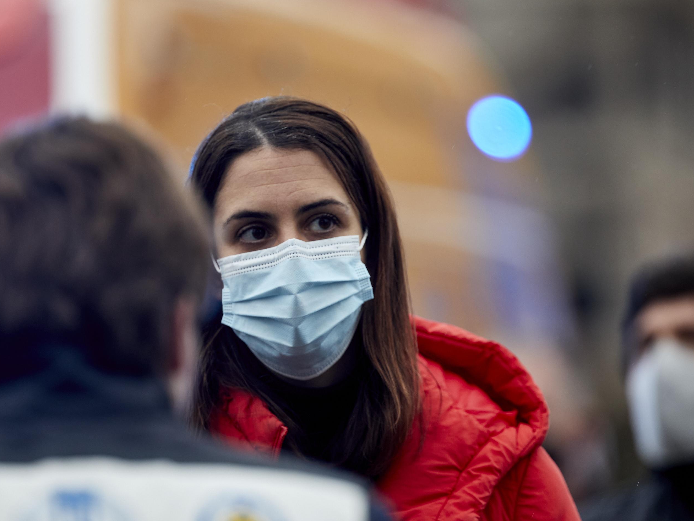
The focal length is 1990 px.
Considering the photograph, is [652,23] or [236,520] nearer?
[236,520]

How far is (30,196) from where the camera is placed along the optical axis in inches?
108

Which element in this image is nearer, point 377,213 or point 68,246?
point 68,246

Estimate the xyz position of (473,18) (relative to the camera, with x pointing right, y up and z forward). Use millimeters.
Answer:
(3766, 7197, 59275)

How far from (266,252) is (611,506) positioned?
127 inches

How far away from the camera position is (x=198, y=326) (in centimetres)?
301

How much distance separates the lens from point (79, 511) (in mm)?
2556

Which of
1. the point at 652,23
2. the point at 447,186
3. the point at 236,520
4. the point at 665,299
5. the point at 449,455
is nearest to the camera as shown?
the point at 236,520

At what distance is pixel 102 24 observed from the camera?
441 inches

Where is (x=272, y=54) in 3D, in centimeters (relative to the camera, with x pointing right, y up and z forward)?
(-49, 135, 1304)

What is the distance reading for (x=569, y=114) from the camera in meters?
56.7

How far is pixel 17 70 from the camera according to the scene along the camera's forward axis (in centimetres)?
1087

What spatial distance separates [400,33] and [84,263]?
1396 cm

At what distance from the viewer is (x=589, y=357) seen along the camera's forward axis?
49977 millimetres

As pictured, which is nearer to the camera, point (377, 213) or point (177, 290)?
point (177, 290)

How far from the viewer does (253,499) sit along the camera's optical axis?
2601mm

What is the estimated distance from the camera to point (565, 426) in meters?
14.5

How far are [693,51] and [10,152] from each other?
174 ft

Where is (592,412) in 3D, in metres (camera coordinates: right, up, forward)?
(2.87, -1.77, 23.23)

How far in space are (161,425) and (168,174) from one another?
39 centimetres

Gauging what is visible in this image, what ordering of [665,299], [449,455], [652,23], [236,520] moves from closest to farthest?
[236,520]
[449,455]
[665,299]
[652,23]

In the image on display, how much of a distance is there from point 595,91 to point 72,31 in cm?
4625

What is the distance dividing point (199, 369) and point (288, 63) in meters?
8.74
